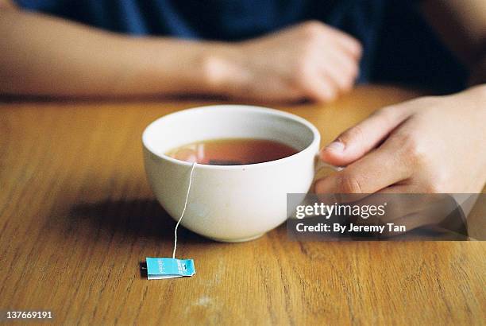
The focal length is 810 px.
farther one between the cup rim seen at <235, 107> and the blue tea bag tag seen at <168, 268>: the cup rim
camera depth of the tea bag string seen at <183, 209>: 46.9 cm
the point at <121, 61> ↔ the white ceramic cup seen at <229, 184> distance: 33.3 cm
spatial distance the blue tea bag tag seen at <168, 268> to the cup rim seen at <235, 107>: 12.6 cm
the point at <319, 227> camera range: 51.1 cm
